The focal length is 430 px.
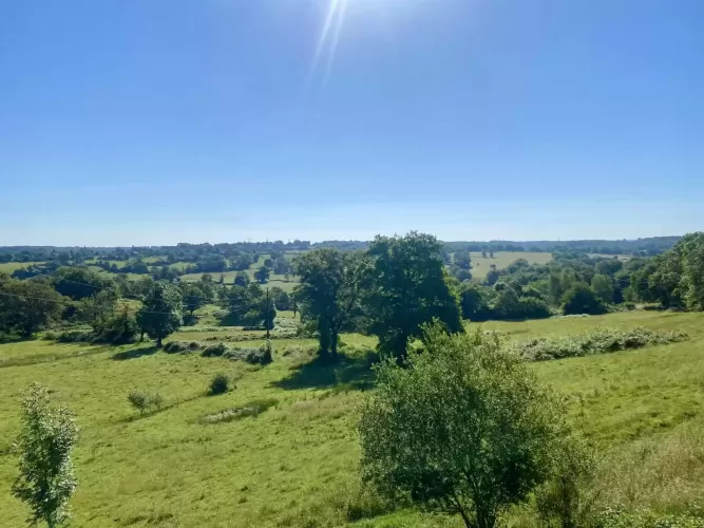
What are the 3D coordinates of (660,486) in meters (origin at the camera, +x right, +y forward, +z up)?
(10.32, 14.41, -7.44)

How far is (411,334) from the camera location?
49000 mm

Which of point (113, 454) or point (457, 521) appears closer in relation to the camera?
point (457, 521)

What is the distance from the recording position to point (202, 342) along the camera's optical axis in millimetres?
76375

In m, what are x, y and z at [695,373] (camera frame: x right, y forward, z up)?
(21.60, 27.09, -6.88)

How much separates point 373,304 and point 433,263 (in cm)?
863

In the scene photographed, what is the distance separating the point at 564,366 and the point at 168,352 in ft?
203

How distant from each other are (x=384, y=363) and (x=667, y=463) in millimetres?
11031

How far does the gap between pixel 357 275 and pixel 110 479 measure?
127ft

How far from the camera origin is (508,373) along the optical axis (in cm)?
1359

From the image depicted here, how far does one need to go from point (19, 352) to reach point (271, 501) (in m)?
79.0

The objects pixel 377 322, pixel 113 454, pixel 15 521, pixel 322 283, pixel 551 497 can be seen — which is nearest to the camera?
pixel 551 497

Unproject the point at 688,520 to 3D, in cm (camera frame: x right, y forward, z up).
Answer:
(955, 1220, -726)

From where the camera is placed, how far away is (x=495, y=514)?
1370 cm

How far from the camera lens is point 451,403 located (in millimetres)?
13078

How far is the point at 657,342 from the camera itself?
41.8m

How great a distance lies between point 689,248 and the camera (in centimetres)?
7838

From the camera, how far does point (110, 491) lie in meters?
25.8

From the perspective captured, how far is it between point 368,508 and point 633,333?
131 feet

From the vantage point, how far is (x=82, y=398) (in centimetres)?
4853

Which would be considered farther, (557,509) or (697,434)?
(697,434)

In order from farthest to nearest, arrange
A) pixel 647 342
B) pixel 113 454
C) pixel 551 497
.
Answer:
pixel 647 342 > pixel 113 454 > pixel 551 497

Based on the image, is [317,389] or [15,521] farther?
[317,389]
